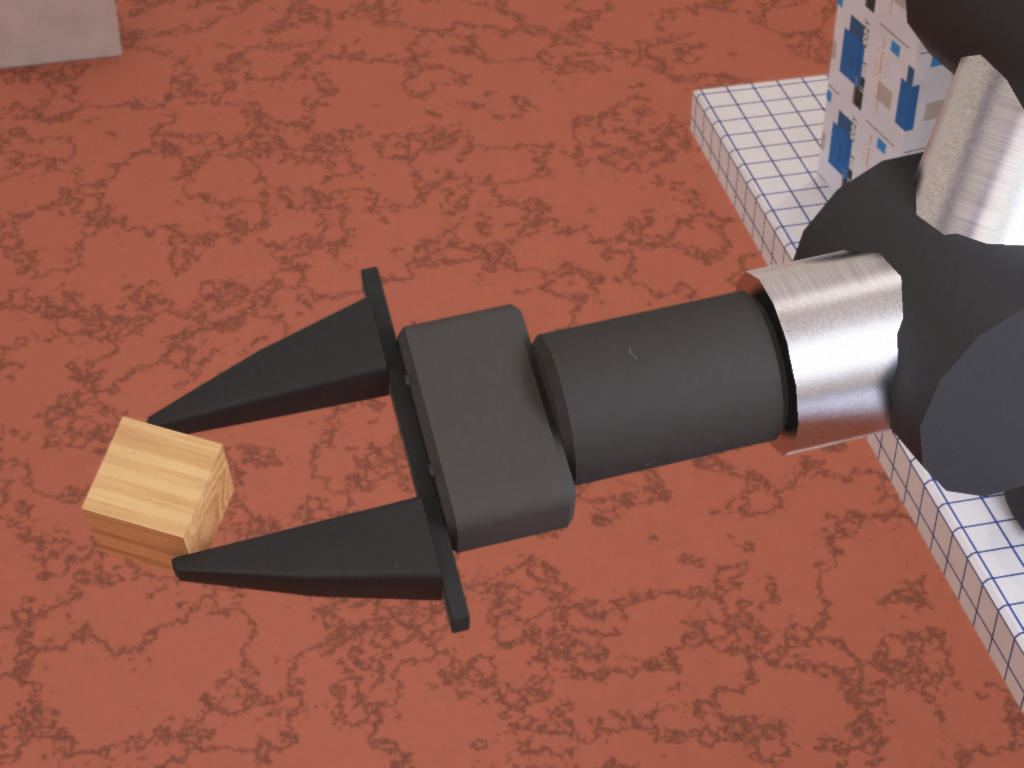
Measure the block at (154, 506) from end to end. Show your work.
True size ≈ 4.5 cm
Edge pixels: (139, 561), (176, 432)
Size in the image = √((176 − 139)² + (561 − 432)²) = 134 px
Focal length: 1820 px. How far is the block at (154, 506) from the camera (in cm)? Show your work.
Depth = focal length × true size / size in the image = 1820 × 4.5 / 134 = 61.1 cm
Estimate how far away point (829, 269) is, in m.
0.606
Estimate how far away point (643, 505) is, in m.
2.048
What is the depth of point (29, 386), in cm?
221.6
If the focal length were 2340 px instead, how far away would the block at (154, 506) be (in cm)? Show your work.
Depth = focal length × true size / size in the image = 2340 × 4.5 / 134 = 78.6 cm
